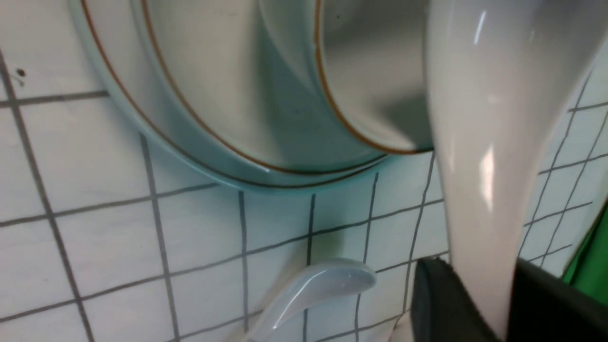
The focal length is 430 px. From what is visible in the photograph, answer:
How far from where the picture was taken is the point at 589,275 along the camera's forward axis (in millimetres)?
415

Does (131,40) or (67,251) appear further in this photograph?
(67,251)

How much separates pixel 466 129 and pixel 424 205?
0.512ft

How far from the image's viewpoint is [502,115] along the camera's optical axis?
0.13m

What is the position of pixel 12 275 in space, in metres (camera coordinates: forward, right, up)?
(0.182, -0.127, -0.041)

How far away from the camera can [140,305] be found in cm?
21.9

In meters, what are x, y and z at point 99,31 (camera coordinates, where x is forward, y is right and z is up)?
(0.139, -0.069, 0.048)

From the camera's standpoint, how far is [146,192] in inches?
7.44

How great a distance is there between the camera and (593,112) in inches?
12.04

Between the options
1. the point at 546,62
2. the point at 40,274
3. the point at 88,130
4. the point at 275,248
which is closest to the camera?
the point at 546,62

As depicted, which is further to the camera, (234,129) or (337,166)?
(337,166)

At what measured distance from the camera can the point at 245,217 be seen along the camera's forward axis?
22.0cm

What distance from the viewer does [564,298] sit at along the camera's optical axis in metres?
0.09

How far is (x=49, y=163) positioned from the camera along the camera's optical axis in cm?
16.6

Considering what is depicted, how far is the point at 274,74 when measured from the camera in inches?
6.94

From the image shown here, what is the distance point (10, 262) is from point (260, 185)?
0.354 feet

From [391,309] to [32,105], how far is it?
0.26m

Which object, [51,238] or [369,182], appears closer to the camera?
[51,238]

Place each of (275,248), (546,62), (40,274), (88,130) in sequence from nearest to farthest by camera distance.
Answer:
(546,62) → (88,130) → (40,274) → (275,248)

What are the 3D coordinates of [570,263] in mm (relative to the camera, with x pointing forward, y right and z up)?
(416, 248, -82)

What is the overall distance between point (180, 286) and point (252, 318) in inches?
2.23

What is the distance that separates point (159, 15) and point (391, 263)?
0.21 metres
